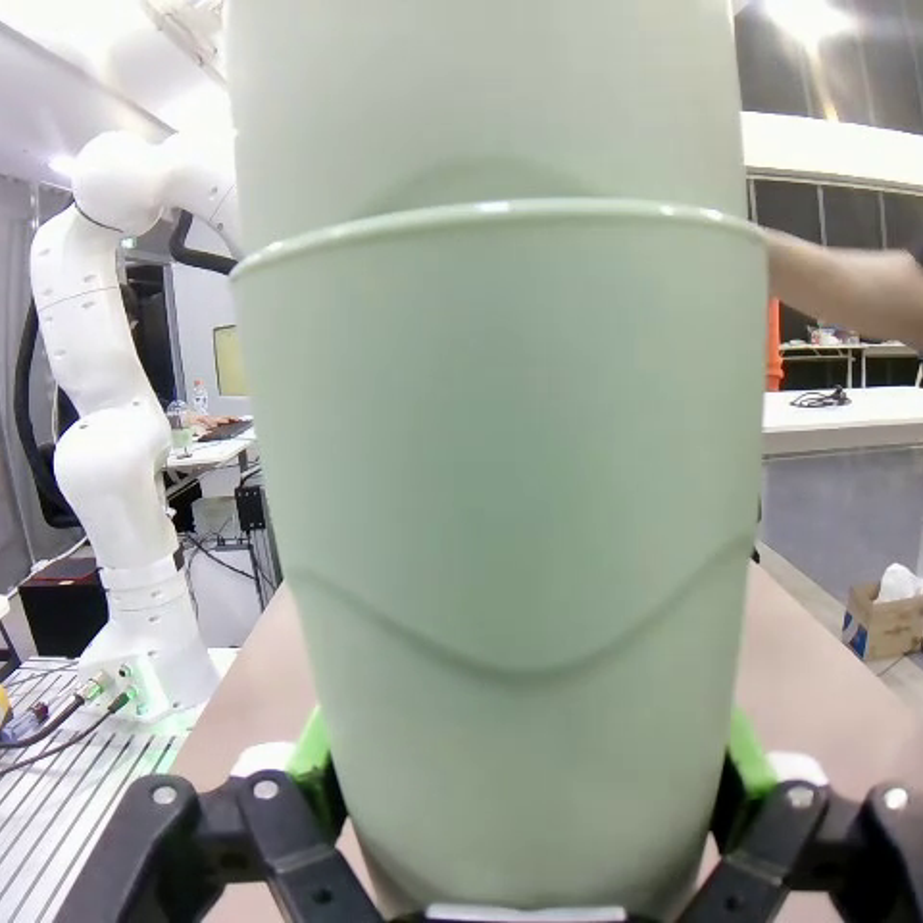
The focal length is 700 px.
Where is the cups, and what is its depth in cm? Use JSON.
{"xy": [504, 483], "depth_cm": 6.9}
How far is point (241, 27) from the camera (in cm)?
7.0
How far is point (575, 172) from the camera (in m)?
0.065
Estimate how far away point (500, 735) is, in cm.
7.9
